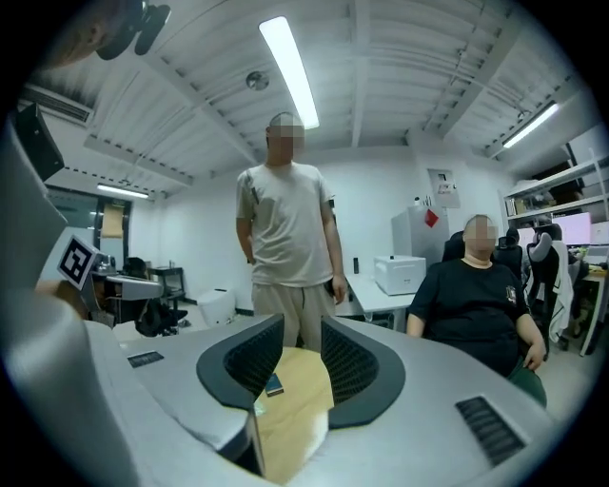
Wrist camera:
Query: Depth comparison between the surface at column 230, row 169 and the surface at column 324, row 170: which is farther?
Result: The surface at column 230, row 169.
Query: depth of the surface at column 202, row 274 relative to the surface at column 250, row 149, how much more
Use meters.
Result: 0.50 m.
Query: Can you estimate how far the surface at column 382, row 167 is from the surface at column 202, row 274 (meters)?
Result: 4.69 m.
